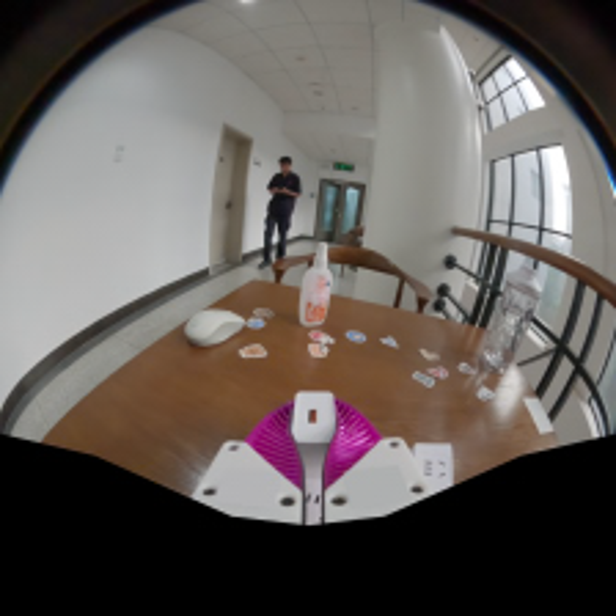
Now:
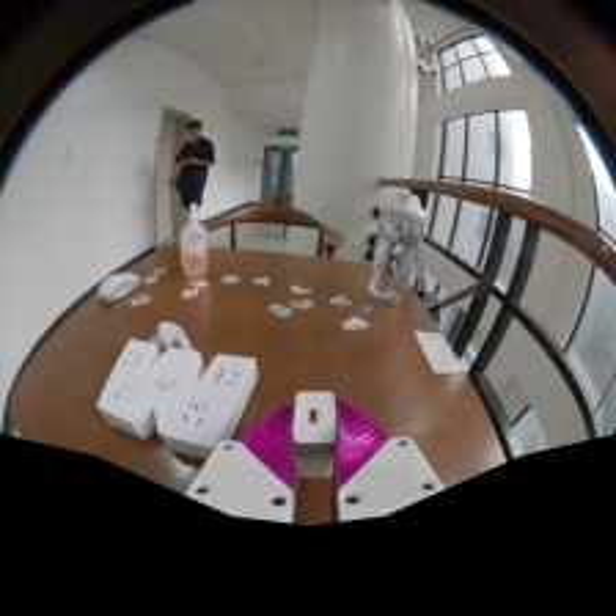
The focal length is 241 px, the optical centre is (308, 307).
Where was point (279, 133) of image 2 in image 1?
[334, 167]
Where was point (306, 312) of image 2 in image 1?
[445, 381]
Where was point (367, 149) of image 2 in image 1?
[441, 196]
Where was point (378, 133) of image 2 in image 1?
[451, 179]
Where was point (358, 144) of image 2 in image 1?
[433, 189]
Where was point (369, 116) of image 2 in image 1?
[443, 161]
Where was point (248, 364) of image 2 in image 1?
[447, 450]
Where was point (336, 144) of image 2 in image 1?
[412, 187]
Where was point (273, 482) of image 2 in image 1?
on the gripper
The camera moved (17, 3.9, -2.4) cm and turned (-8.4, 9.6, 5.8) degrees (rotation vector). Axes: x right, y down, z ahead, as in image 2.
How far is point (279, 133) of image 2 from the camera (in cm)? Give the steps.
Same point in image 1: (334, 167)
Lens distortion: too large to triangulate
Depth by eye ≈ 590.1 cm
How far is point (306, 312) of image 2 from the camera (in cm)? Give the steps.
Same point in image 1: (445, 381)
Lens distortion: too large to triangulate
Depth by eye ≈ 39.0 cm
